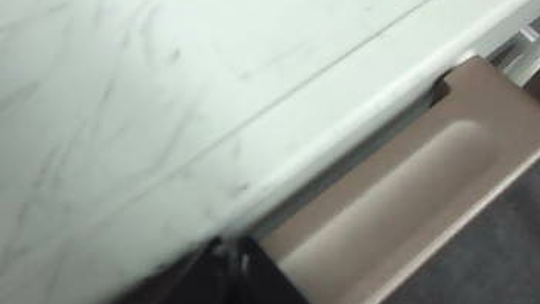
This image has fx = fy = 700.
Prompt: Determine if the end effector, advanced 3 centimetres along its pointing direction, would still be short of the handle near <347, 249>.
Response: No

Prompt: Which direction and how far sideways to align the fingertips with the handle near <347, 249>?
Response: It comes to 0.021 metres to the right.

